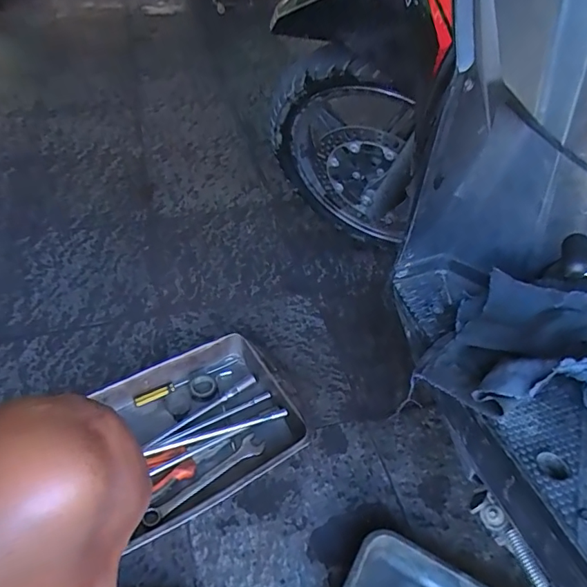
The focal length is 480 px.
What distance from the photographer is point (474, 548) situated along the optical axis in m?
0.658

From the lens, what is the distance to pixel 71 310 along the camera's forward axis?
908 millimetres

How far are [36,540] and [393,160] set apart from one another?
0.719 m

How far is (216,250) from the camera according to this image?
1051 mm

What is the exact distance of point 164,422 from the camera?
2.520 ft

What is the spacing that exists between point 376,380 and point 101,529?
612 millimetres

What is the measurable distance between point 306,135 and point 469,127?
0.482m

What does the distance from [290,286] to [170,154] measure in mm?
596

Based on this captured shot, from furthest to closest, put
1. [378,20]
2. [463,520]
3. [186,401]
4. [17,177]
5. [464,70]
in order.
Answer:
[17,177] → [186,401] → [463,520] → [378,20] → [464,70]

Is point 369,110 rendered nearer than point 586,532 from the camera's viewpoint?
No

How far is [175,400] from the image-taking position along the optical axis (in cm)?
78.6

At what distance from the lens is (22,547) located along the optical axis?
0.253 m

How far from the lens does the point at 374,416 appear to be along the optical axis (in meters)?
0.792

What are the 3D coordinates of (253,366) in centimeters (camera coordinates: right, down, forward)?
(-7.0, 12.8, 83.9)

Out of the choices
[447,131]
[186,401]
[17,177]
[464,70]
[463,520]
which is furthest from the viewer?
[17,177]

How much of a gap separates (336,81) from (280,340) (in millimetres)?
450

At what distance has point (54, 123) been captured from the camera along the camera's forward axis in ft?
4.626

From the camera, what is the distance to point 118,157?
1.266m

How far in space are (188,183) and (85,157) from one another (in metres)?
0.305

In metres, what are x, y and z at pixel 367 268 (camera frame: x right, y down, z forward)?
(0.160, -0.053, 1.029)

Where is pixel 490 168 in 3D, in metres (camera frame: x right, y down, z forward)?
(0.222, -0.141, 0.539)

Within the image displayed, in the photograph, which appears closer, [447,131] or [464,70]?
[464,70]

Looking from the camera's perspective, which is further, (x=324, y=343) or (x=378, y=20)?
(x=324, y=343)
